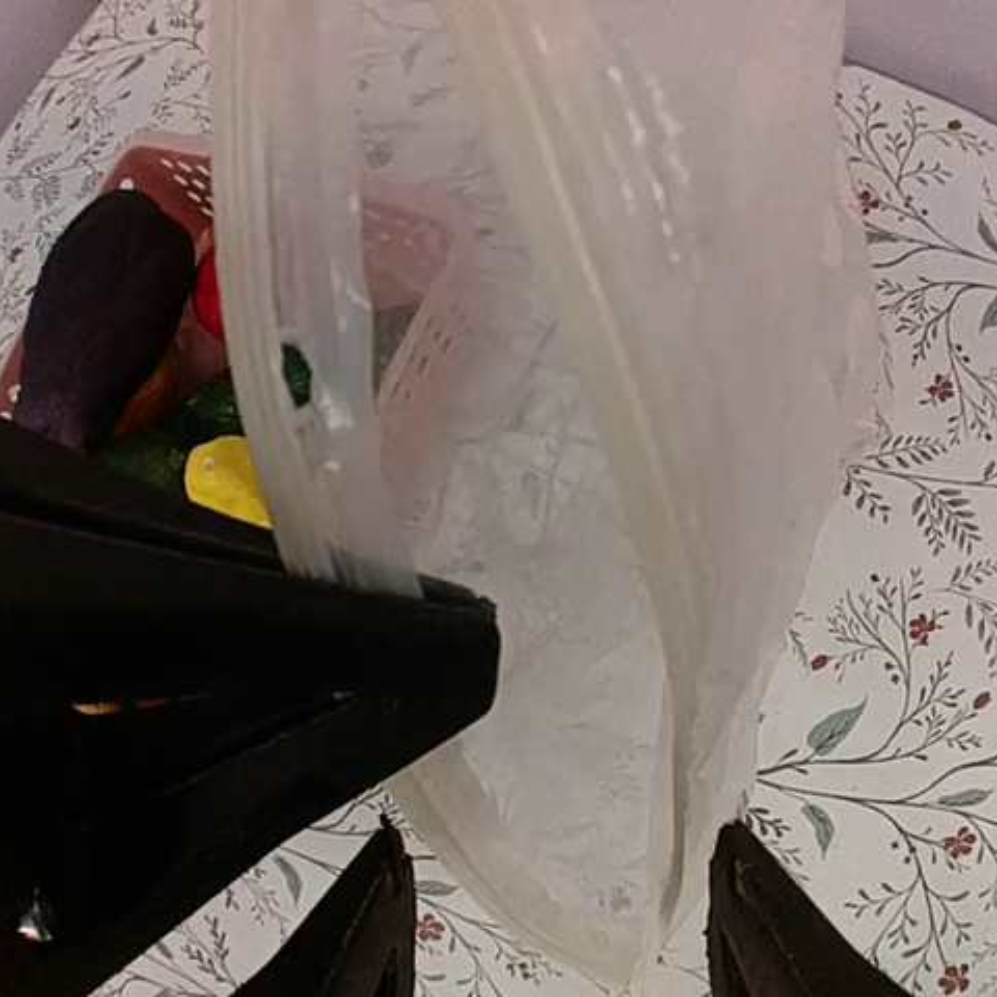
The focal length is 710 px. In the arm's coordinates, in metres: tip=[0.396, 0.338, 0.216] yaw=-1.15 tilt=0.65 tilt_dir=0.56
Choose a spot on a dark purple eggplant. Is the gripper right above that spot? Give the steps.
Dark purple eggplant: at (119, 271)
Spot straight below the gripper: (607, 710)
Offset right in the image ≈ -0.195 m
Offset up in the image ≈ 0.181 m
Image right, in the arm's axes = (cos(yaw), sin(yaw)) = (cos(-1.15), sin(-1.15)) = (0.408, -0.913)
Image up, in the arm's axes = (-sin(yaw), cos(yaw)) = (0.913, 0.408)
Move = offset right * image right + offset up * image up = -0.195 * (0.408, -0.913) + 0.181 * (0.913, 0.408) = (0.086, 0.252) m
New position = tip + move = (0.396, 0.338) + (0.086, 0.252) = (0.482, 0.590) m
Distance to move = sqrt(0.086^2 + 0.252^2) = 0.266 m
Lined up (within 0.02 m)? 0.266 >= 0.02, so no
